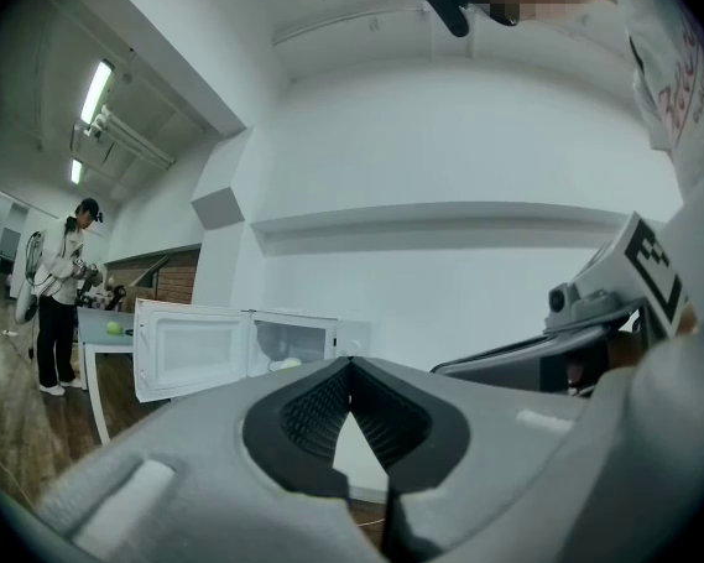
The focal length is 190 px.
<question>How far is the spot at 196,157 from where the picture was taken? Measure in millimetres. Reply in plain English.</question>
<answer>The spot at 196,157 appears at a camera distance of 1529 millimetres.</answer>
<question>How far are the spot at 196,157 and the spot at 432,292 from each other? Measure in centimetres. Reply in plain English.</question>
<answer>Taking depth into account, the spot at 196,157 and the spot at 432,292 are 273.7 centimetres apart.</answer>
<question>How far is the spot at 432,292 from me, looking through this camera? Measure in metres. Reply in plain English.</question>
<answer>The estimated depth of the spot at 432,292 from the camera is 0.794 metres.</answer>
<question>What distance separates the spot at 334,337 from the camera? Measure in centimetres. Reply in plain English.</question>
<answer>From the viewpoint of this photo, the spot at 334,337 is 52.9 centimetres away.</answer>
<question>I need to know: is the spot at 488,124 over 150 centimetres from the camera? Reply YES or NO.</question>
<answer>NO</answer>
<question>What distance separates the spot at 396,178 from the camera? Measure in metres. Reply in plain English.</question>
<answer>In this image, the depth of the spot at 396,178 is roughly 0.752 metres.</answer>
